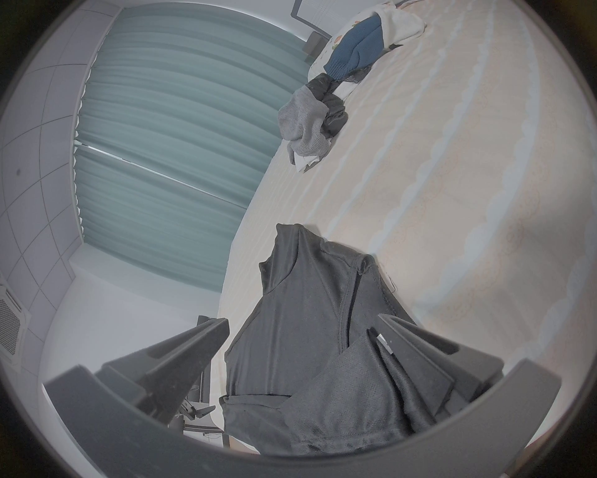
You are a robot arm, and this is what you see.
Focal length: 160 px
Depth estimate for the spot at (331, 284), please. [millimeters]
174 mm.
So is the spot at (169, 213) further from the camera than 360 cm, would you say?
No.
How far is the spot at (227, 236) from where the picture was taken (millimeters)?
1920 mm.
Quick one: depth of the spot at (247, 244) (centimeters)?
82.3 cm.
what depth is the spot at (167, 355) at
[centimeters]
4.1 cm.
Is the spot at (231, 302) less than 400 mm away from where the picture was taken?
No.
